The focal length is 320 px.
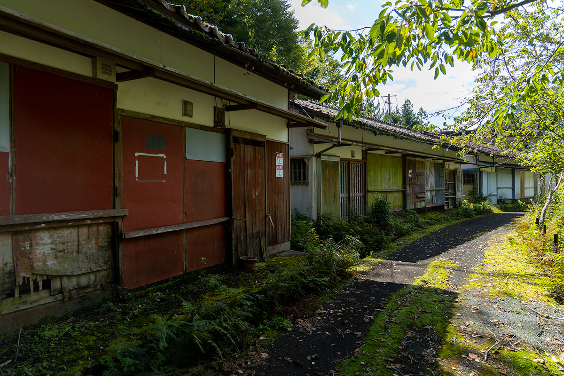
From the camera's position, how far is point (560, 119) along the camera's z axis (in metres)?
7.68

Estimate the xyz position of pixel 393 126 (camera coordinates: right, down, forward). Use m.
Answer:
(5.74, -3.17, 16.36)

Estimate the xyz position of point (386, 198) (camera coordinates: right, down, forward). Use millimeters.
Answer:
(4303, 437, 13102)

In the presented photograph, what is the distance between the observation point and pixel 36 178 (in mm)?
3443

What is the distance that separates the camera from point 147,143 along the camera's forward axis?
15.2 feet

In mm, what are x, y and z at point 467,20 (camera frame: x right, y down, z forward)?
(1904, -1711, 3246)

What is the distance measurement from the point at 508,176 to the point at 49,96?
28.6 m

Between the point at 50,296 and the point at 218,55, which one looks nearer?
the point at 50,296

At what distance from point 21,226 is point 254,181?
403 cm

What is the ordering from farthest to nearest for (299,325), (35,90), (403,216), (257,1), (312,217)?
1. (257,1)
2. (403,216)
3. (312,217)
4. (299,325)
5. (35,90)

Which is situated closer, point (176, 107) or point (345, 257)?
point (176, 107)

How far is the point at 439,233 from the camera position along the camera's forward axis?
1187 cm

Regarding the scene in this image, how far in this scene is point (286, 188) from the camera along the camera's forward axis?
784 centimetres

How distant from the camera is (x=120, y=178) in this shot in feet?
13.9

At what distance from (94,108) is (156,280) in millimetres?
2541

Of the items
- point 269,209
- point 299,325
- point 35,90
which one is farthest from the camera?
point 269,209

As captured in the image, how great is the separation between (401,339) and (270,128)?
4.97 meters

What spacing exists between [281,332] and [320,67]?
863 inches

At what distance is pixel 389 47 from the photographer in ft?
10.2

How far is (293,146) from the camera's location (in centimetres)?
996

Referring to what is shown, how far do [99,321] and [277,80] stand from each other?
581 centimetres

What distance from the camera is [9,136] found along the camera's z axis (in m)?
3.23

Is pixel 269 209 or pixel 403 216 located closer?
pixel 269 209
